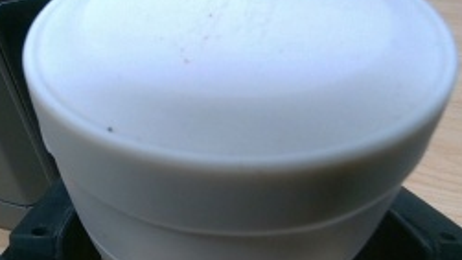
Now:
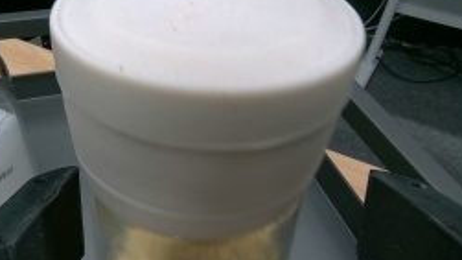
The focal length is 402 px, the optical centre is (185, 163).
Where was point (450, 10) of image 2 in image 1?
out of view
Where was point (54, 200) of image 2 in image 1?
on the gripper
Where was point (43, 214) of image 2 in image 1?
on the gripper
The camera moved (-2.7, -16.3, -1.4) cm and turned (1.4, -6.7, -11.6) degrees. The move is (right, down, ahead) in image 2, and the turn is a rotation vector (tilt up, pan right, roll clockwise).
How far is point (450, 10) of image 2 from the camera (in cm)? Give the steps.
Match in image 1: out of view, so can't triangulate
Estimated depth ≈ 138.2 cm
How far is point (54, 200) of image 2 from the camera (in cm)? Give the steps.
Match in image 1: it moves with the camera, so can't triangulate
Estimated depth ≈ 8.1 cm
